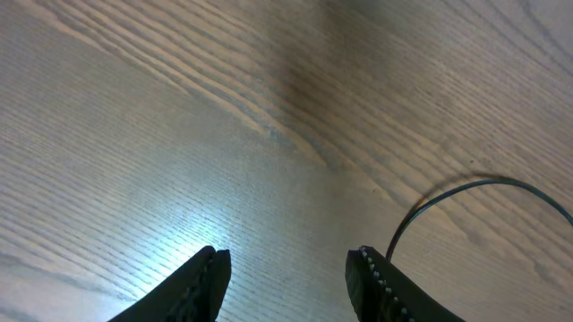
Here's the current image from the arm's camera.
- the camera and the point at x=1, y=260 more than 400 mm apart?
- No.
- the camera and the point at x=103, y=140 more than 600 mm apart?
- No.
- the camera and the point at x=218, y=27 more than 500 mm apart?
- No.
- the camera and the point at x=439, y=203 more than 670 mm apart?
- No.
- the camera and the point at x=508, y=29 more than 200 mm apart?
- Yes.
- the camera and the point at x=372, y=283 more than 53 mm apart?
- Yes.
